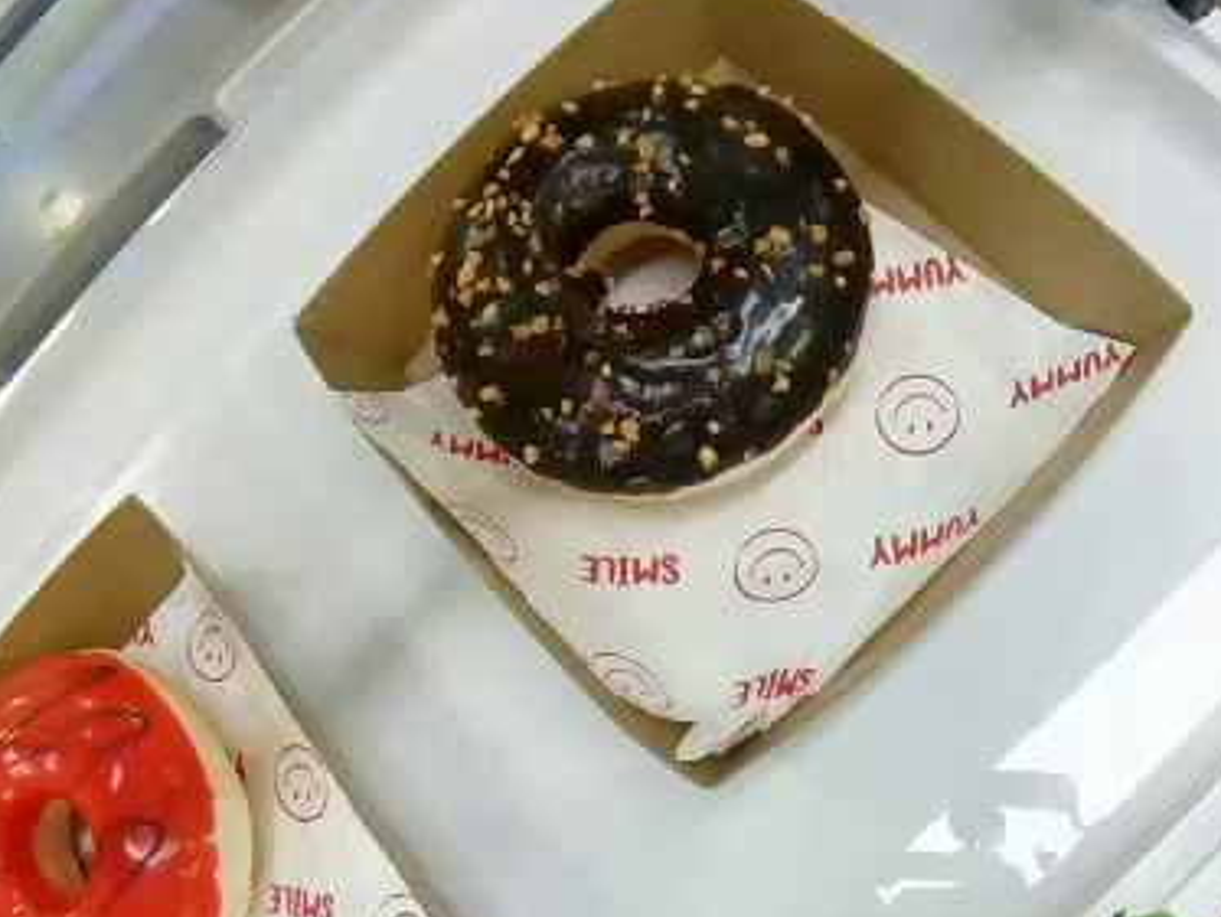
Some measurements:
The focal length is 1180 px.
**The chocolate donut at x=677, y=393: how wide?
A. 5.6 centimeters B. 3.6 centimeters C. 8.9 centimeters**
C

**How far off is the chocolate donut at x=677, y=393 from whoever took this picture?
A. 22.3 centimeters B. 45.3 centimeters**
A

